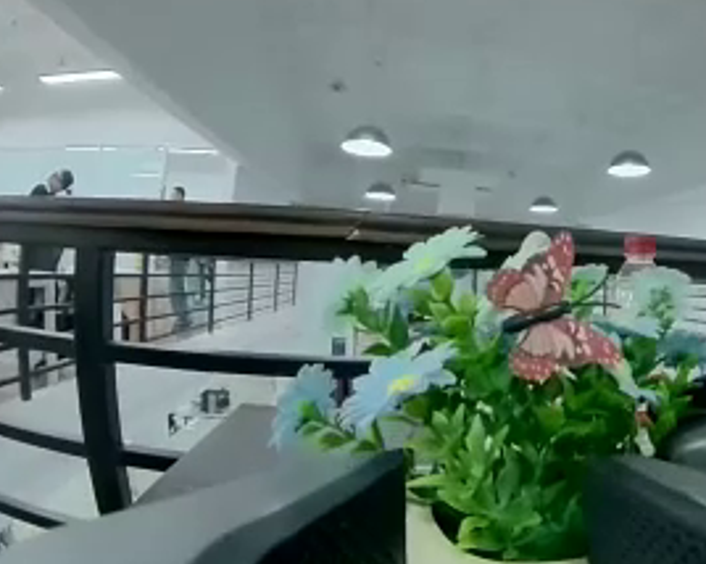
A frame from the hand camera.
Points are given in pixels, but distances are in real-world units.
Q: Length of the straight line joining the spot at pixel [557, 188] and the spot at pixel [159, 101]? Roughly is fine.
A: About 6.4 meters.
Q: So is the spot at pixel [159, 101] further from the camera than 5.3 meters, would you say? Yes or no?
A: no
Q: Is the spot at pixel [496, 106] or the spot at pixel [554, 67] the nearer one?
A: Should be the spot at pixel [554, 67].
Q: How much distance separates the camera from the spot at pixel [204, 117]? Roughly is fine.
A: Estimated at 3.7 meters.
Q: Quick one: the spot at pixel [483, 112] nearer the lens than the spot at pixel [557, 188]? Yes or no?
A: yes
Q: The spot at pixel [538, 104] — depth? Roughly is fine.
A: Close to 4.6 meters.
